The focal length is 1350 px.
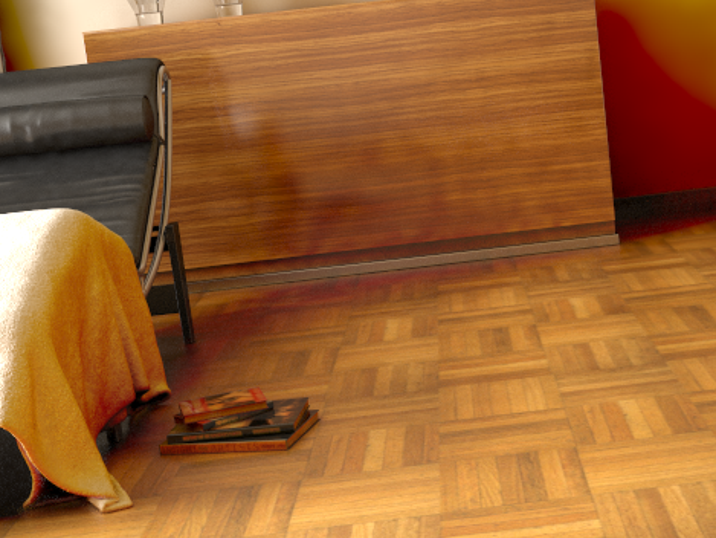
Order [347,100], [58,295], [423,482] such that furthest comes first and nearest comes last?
[347,100]
[58,295]
[423,482]

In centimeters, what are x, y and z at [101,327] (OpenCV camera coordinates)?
(-53, 12, 290)

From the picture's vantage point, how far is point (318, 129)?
14.8ft

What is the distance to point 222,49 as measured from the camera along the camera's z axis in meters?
4.48

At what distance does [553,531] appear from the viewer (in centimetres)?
215

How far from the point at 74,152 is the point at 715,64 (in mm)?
2336

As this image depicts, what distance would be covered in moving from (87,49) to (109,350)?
1.84 meters

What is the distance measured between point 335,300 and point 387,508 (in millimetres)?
1882

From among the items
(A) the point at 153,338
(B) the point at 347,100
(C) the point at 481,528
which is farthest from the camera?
(B) the point at 347,100

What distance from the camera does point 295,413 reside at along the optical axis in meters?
2.87

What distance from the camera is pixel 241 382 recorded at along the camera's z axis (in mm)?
3356

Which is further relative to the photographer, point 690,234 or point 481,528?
point 690,234

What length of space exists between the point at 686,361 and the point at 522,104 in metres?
1.65

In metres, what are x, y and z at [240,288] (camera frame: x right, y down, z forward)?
(-0.39, 0.06, 4.62)

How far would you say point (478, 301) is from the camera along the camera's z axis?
154 inches

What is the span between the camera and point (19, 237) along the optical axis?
2791 mm

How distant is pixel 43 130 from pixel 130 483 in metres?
1.40

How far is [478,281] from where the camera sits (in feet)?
13.8

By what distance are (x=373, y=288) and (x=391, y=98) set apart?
2.12ft

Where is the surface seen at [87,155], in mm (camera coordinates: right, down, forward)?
(-744, -317, 3850)

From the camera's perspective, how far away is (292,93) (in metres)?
4.49

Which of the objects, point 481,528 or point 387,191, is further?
point 387,191

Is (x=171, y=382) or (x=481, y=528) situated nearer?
(x=481, y=528)
